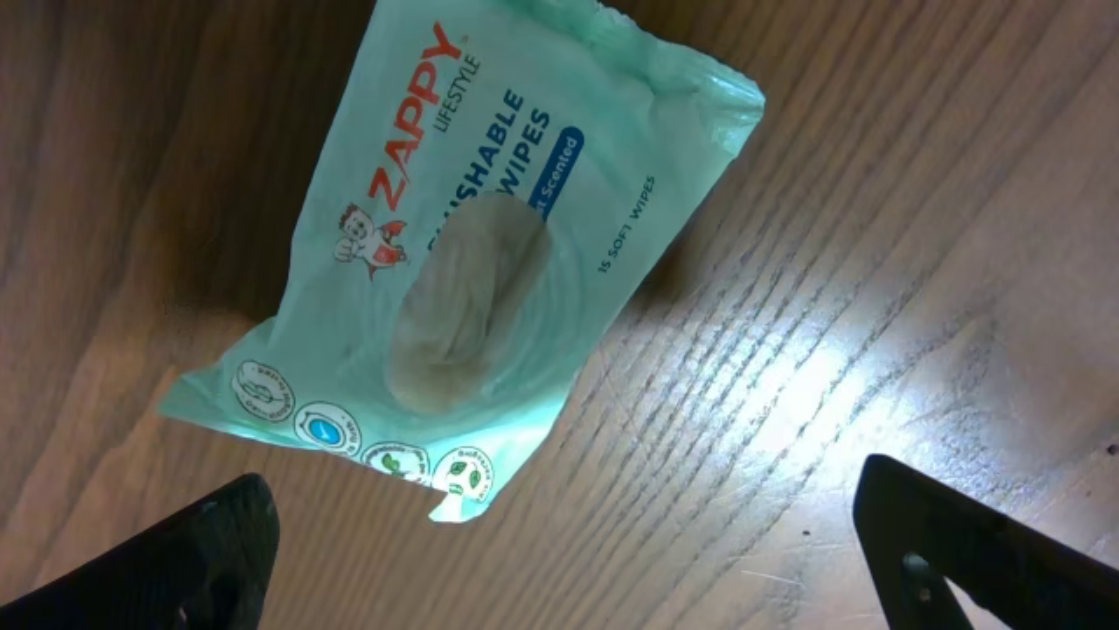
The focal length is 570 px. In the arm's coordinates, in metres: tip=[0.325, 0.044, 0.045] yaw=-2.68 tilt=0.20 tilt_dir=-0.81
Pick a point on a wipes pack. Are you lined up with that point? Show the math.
Wipes pack: at (537, 137)
Where the gripper would land: (564, 423)
Gap right in the image: about -0.005 m
Gap up in the image: about 0.063 m
Image right, in the arm's axes = (cos(yaw), sin(yaw)) = (cos(-2.68), sin(-2.68)) = (-0.895, -0.445)
Image up, in the arm's axes = (-sin(yaw), cos(yaw)) = (0.445, -0.895)
Move = gap right * image right + gap up * image up = -0.005 * (-0.895, -0.445) + 0.063 * (0.445, -0.895) = (0.033, -0.054) m
Target = tip + move = (0.325, 0.044) + (0.033, -0.054) = (0.358, -0.010) m
Distance to move = sqrt(0.033^2 + (-0.054)^2) = 0.063 m
Lined up (within 0.02 m)? 0.063 >= 0.02, so no
